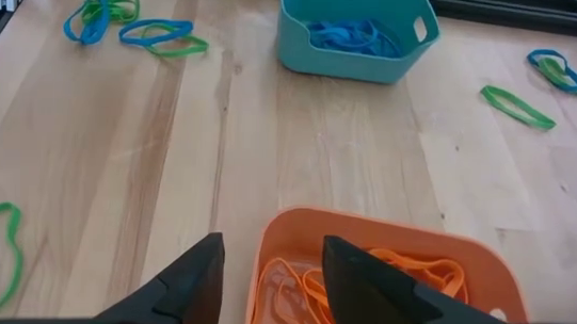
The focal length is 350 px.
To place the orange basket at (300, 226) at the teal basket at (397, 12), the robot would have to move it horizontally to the right in the image.
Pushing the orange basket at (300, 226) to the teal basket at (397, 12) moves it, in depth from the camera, farther
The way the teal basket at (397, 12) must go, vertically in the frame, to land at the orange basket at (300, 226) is down.
